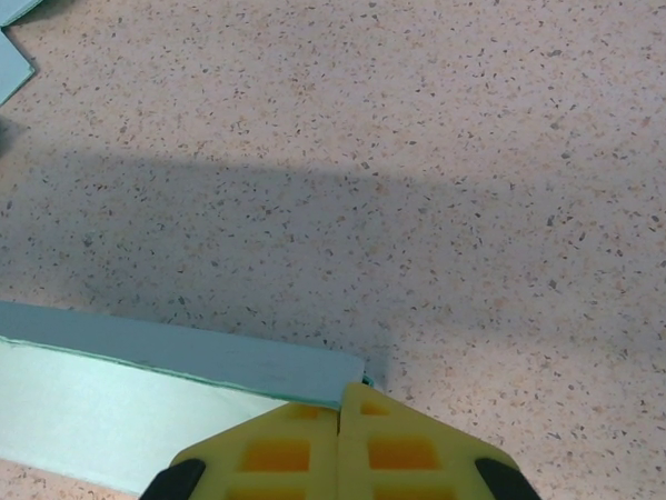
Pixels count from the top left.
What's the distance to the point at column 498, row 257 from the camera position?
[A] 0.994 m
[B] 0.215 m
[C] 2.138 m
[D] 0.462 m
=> [B] 0.215 m
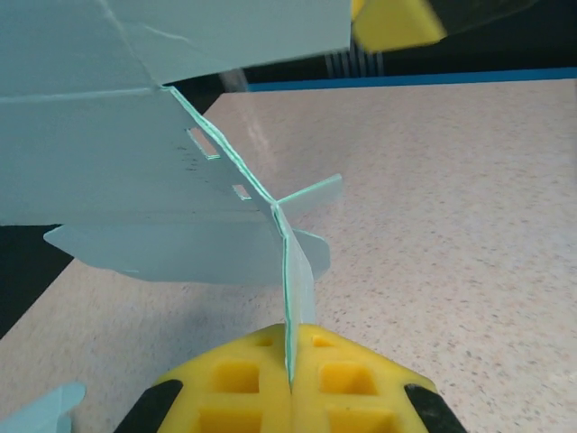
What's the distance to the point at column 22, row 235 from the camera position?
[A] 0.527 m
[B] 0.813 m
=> [A] 0.527 m
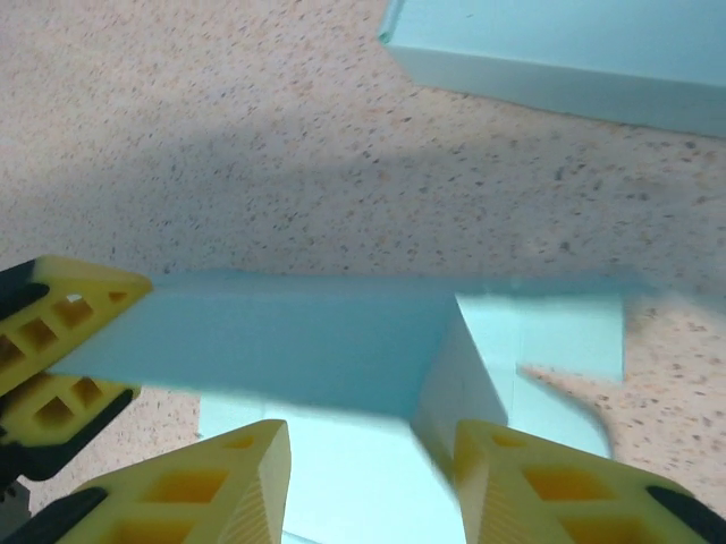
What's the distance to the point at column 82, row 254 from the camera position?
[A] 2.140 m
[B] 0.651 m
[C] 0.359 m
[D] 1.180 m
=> [C] 0.359 m
